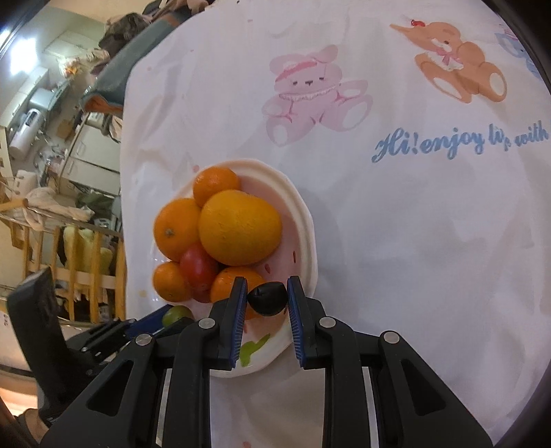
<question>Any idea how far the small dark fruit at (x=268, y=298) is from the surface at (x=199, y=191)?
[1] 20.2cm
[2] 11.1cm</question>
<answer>2</answer>
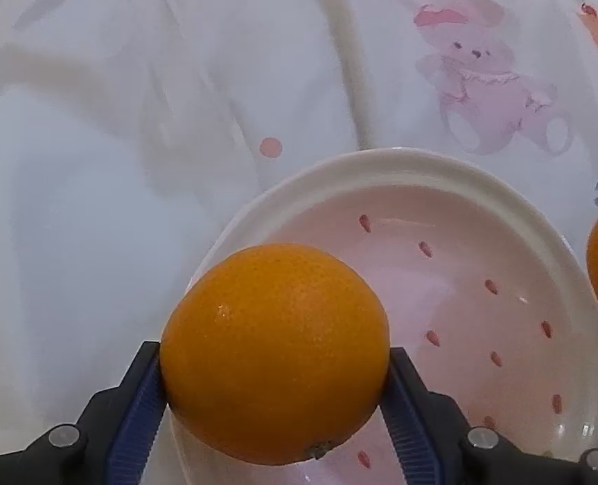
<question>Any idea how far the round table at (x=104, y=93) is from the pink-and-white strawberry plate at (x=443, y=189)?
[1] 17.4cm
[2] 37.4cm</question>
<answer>1</answer>
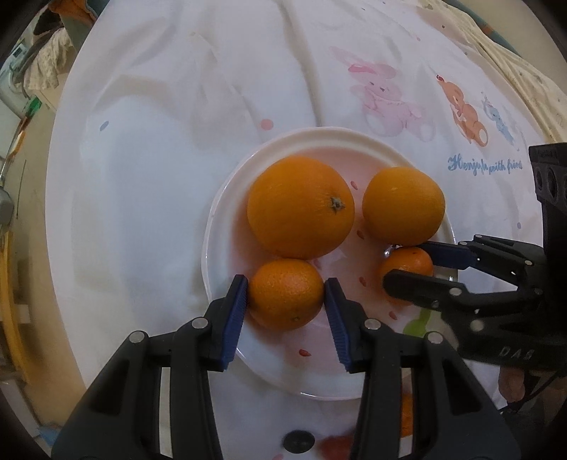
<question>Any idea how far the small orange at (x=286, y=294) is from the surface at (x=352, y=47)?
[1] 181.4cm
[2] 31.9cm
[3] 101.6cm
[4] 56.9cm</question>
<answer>2</answer>
